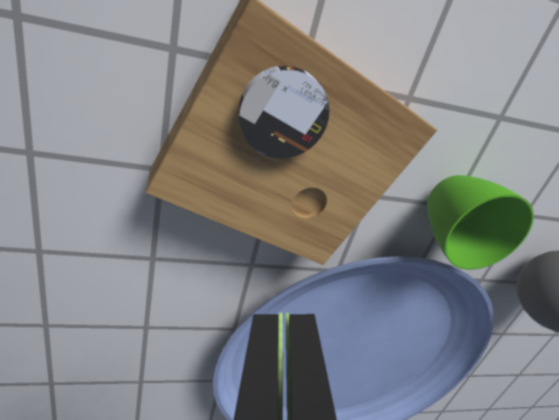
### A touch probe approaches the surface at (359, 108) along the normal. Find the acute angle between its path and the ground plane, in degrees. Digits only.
90

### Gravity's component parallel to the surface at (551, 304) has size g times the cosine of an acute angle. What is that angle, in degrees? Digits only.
27

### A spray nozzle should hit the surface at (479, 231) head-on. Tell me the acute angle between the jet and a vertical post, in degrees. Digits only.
74

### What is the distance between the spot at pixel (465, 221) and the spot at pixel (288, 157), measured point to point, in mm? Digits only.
137

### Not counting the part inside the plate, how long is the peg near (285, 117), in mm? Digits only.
7

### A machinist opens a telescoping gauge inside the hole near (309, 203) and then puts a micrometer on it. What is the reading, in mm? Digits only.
18

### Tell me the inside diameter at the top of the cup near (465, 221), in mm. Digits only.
48

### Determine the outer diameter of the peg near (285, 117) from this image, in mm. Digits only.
38

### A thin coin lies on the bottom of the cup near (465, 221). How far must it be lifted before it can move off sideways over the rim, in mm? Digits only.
32

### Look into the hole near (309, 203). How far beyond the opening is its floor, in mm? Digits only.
4

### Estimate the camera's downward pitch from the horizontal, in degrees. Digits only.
55

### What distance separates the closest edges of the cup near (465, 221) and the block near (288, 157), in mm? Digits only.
36

